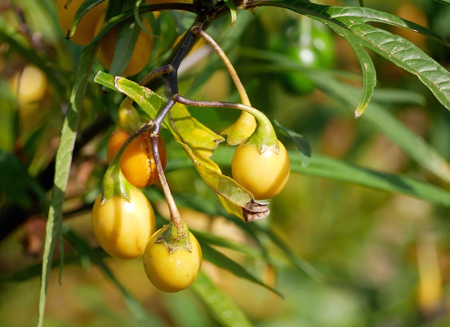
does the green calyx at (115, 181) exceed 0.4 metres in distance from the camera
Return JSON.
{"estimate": false}
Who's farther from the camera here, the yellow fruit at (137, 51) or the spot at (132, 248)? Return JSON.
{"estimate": "yellow fruit at (137, 51)"}
